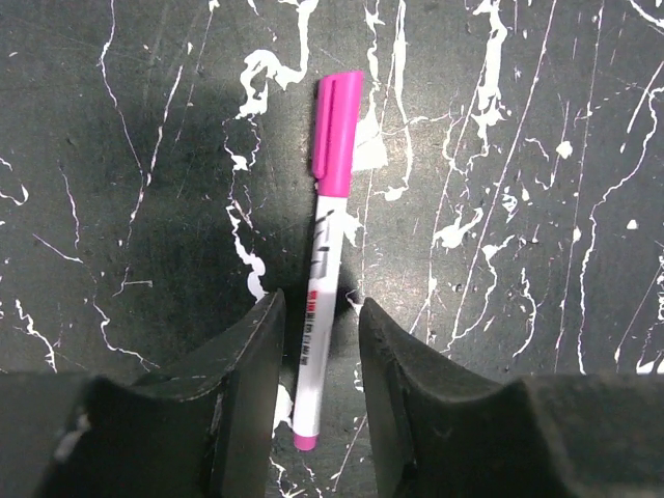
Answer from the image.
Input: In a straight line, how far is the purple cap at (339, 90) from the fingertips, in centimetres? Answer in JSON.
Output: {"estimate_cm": 7.3}
